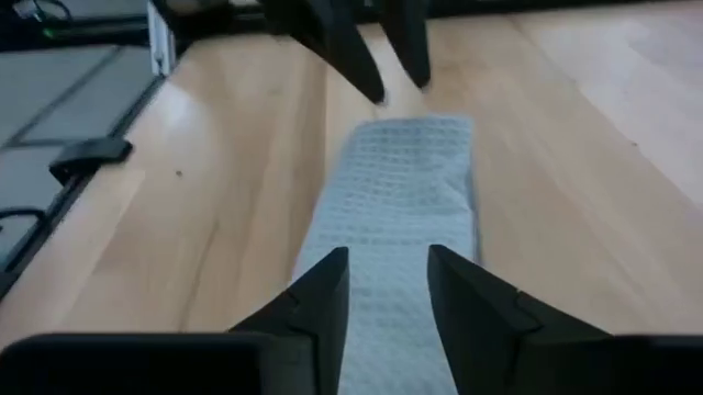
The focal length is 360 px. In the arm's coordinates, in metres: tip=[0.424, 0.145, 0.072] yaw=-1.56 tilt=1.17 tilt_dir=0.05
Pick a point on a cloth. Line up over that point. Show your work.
Cloth: at (393, 209)
Going straight down, the gripper lands at: (392, 362)
Gap right in the picture ≈ 0.008 m
Gap up in the picture ≈ 0.097 m
Picture right, in the arm's axes = (cos(yaw), sin(yaw)) = (cos(-1.56), sin(-1.56)) = (0.011, -1.000)
Picture up, in the arm's axes = (-sin(yaw), cos(yaw)) = (1.000, 0.011)
Move = gap right × picture right + gap up × picture up = 0.008 × (0.011, -1.000) + 0.097 × (1.000, 0.011) = (0.097, -0.007) m
Goal = tip + move = (0.424, 0.145) + (0.097, -0.007) = (0.521, 0.138) m
Length of the move = √(0.097² + (-0.007)²) = 0.097 m
Lined up already (within 0.02 m)? 0.097 ≥ 0.02, so no
